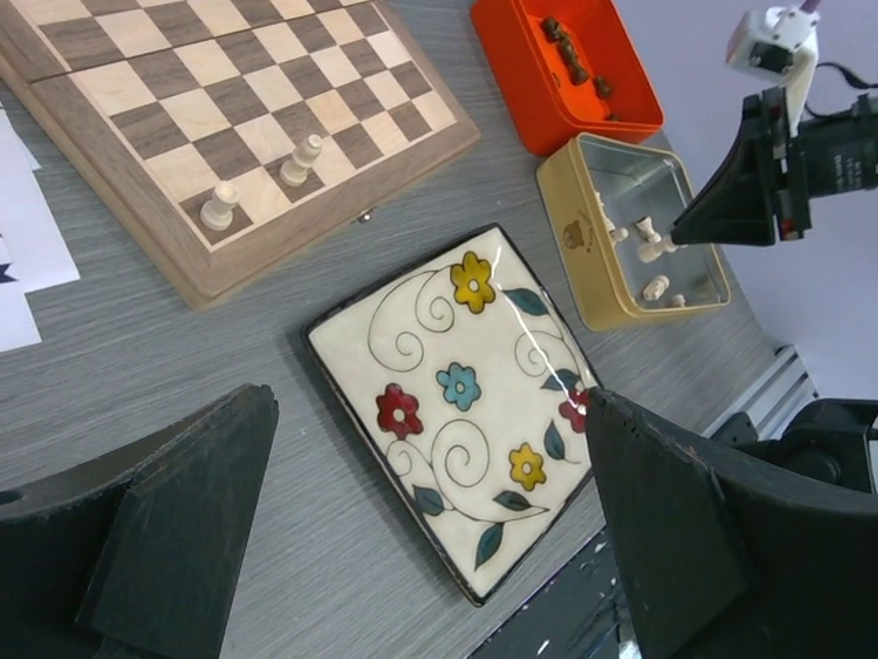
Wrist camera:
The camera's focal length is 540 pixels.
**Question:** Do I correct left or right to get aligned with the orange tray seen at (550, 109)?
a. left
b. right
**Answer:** b

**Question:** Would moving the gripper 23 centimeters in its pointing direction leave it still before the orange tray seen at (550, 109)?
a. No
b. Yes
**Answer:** b

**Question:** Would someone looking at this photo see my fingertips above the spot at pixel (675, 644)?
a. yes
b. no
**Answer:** a

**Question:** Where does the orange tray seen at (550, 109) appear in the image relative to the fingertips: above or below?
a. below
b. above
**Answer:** b

